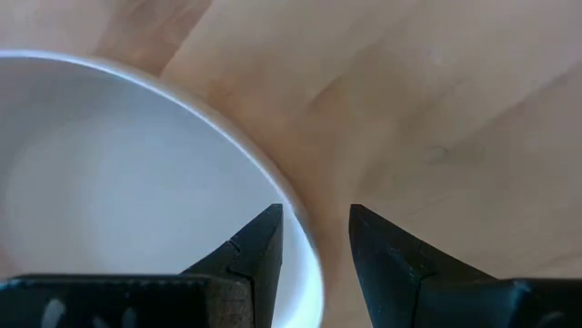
Prompt: Work out where to send the fingers, relative to themselves, to reach the off-white plate at (x=136, y=179). In inches, please.
Response: 3.0 to the left / 0.3 up / 0.8 forward

